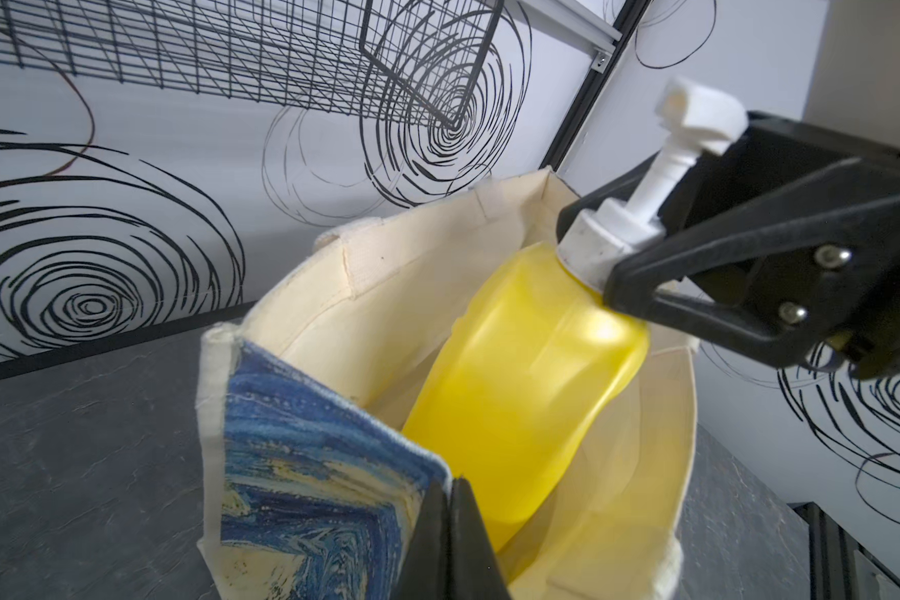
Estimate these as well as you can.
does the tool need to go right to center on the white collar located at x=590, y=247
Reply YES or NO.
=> YES
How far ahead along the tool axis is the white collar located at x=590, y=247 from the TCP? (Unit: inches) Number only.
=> 2.1
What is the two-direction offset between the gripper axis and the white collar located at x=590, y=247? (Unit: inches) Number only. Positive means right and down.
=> 2.0, -1.9
